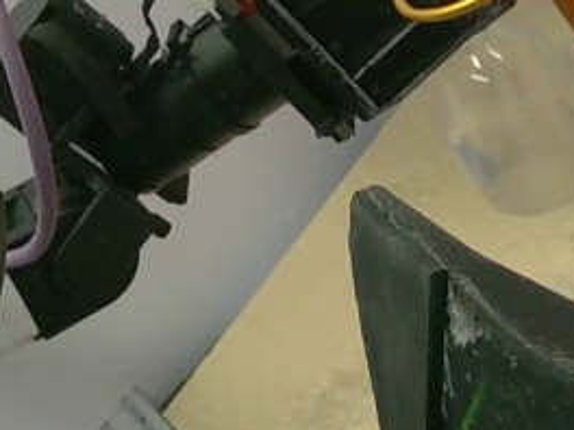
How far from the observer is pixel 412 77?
0.401 m

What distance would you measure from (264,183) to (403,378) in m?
0.753

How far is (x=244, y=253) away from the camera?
0.880 m

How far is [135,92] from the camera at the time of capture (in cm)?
41.6

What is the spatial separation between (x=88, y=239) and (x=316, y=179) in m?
0.508

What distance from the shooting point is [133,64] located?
41.5 centimetres

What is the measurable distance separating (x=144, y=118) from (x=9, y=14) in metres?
0.083

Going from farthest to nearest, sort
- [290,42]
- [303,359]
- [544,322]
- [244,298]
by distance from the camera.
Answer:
[244,298], [303,359], [290,42], [544,322]

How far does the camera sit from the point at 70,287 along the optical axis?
0.416 m

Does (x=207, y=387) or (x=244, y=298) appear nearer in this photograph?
(x=207, y=387)

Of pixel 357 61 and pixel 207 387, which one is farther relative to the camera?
pixel 207 387

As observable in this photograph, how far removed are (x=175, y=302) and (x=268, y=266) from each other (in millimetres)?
106

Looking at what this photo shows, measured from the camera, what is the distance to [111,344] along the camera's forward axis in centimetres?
83.2

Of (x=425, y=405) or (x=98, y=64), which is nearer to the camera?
(x=425, y=405)

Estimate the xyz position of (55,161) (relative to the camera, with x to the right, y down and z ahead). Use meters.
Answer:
(-0.113, -0.026, 0.407)

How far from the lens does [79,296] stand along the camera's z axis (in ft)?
1.382

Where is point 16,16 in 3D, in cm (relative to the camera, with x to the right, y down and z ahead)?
(-12.9, -9.4, 38.9)

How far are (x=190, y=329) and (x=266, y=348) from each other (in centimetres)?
11.4

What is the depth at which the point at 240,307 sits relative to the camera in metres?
0.892

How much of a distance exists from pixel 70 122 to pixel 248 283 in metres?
0.503

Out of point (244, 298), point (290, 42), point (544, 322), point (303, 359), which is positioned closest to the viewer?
point (544, 322)

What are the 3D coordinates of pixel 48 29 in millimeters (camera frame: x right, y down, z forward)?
(-110, -85, 380)

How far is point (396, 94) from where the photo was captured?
405 millimetres
